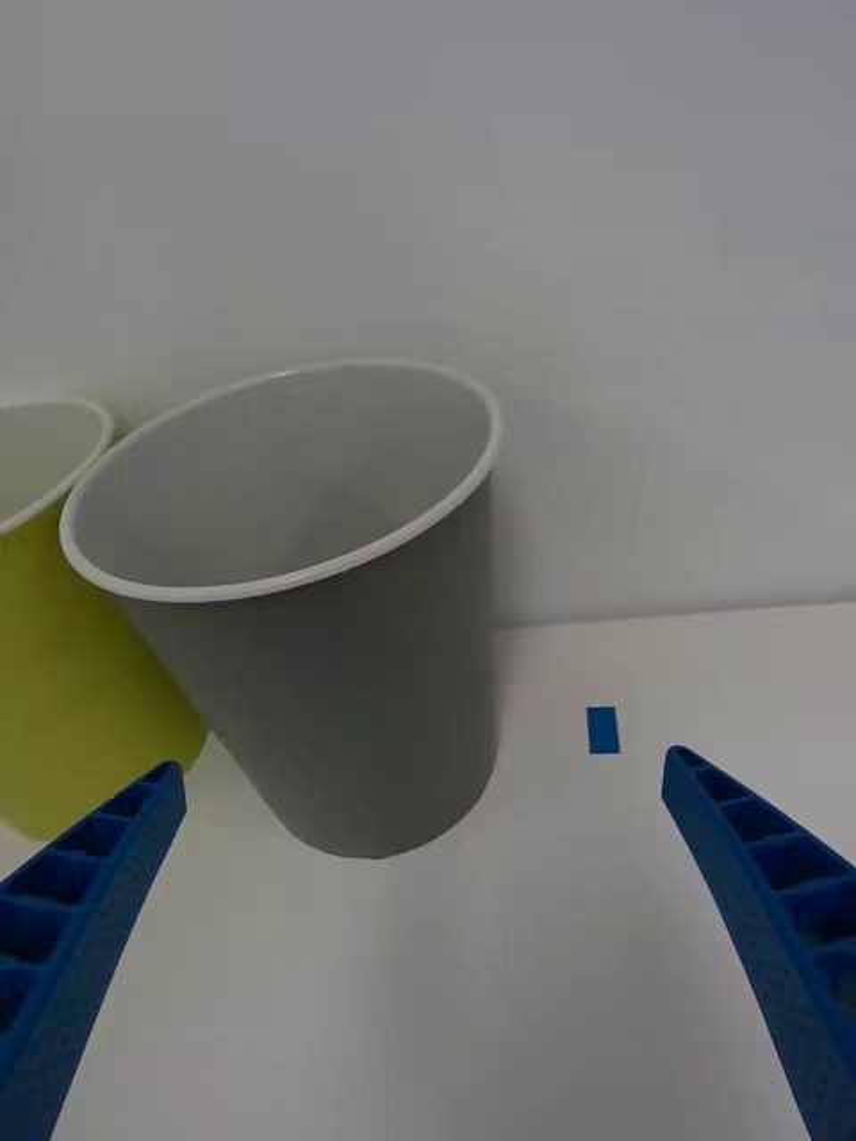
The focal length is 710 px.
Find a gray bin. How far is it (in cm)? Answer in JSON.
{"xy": [329, 580], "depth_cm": 25.8}
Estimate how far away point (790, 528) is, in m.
0.481
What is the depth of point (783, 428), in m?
0.430
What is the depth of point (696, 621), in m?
0.529
